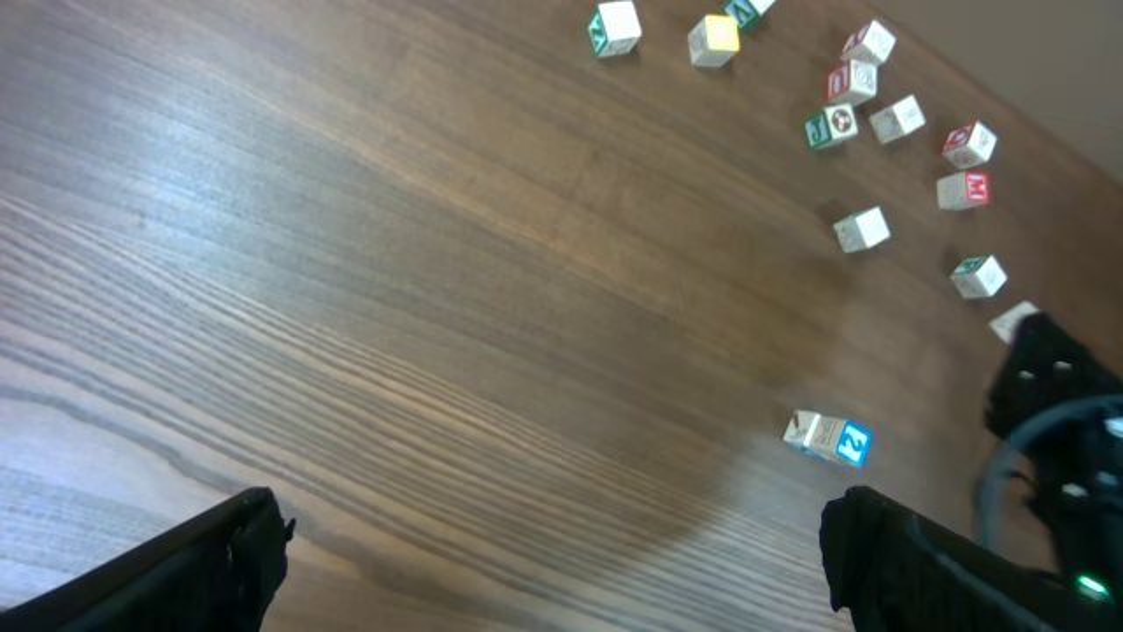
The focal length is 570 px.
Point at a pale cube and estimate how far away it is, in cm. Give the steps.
Location: (979, 274)
Opposite edges: (967, 258), (990, 295)
Span in pixels = √((990 - 967)² + (295 - 258)²) = 44 px
Physical span ≈ 4.2 cm
Depth = focal length × physical span / span in pixels = 570 × 4.2 / 44 = 54.4 cm
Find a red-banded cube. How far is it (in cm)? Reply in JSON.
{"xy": [965, 186], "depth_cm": 55.3}
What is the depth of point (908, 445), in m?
0.539
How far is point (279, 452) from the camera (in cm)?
38.8
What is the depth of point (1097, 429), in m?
0.344
